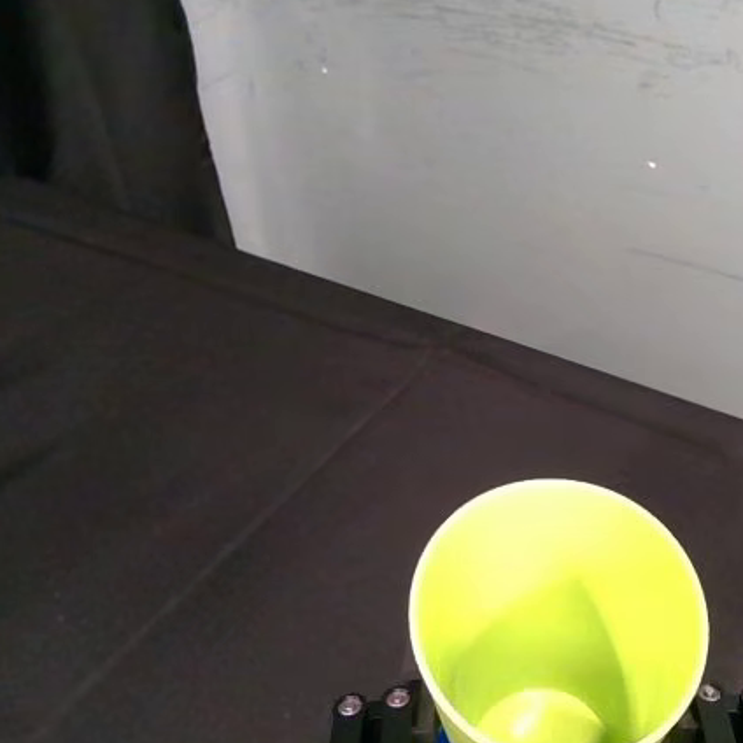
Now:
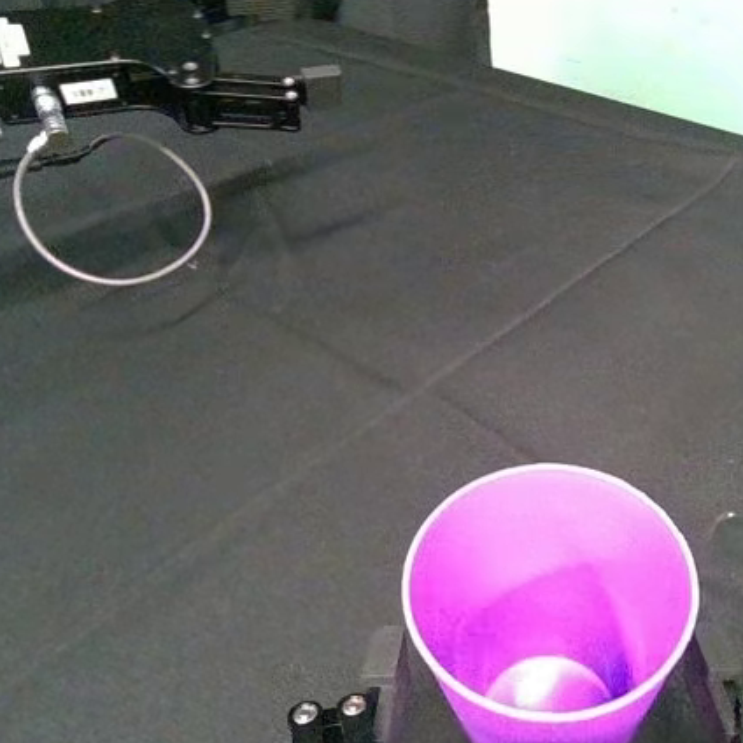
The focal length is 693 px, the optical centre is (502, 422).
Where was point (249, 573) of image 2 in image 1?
out of view
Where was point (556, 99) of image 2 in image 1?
[264, 280]
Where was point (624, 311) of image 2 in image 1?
[286, 569]
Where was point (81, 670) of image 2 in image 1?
out of view
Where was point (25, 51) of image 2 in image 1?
out of view
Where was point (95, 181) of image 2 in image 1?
out of view
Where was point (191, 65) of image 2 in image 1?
out of view
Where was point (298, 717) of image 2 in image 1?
on the gripper
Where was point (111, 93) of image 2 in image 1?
out of view
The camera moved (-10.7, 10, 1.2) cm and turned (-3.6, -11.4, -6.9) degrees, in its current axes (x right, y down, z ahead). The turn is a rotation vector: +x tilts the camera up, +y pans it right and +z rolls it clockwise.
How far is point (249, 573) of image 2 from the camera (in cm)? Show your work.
Match in image 1: out of view, so can't triangulate
Depth by eye ≈ 25.0 cm
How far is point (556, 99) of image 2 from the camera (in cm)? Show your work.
Match in image 1: (264, 280)
Lens distortion: small
With the camera's turn undone = (264, 280) rotated by (3.6, 11.4, 6.9) degrees = (428, 222)
Shift in x = 428 − 556 = -128 px
Pixels from centre = 428 − 502 = -74 px
Depth = (focal length × move right − pixels from centre × move ahead) ÷ shift = (693 × (-10.7) − (-74) × 1.2) ÷ (-128) = (-7415.1 − (-88.8)) ÷ (-128) = -7326.3 ÷ (-128) = 57.2 cm
